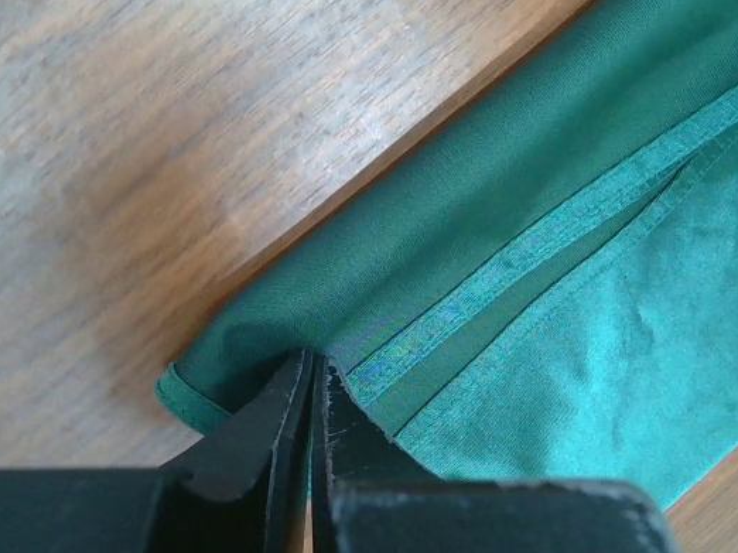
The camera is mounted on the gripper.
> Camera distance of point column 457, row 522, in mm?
32 mm
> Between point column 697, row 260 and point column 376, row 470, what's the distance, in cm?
16.0 cm
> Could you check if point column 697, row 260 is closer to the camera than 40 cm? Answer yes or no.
Yes
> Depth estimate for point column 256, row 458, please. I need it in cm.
8.0 cm
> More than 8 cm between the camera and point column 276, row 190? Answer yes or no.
Yes
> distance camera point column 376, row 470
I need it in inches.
3.0 in
